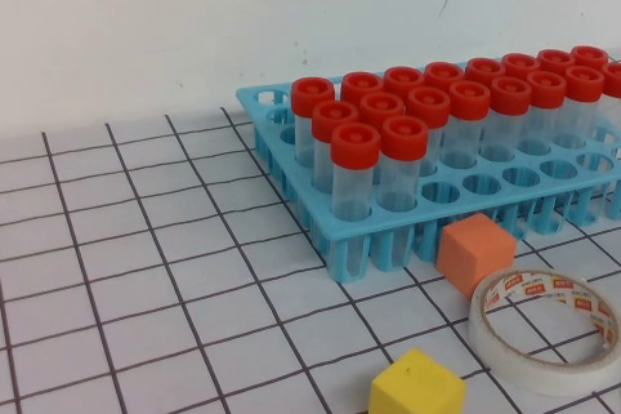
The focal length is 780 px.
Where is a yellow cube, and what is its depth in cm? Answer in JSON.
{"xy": [415, 400], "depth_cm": 38.1}
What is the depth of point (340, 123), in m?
0.47
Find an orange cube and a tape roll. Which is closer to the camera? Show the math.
Orange cube: pixel (476, 248), depth ≈ 49.2 cm
Tape roll: pixel (534, 374), depth ≈ 43.4 cm
Comparison: 43.4 < 49.2
Closer: tape roll
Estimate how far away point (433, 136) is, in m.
0.51
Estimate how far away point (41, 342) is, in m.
0.44
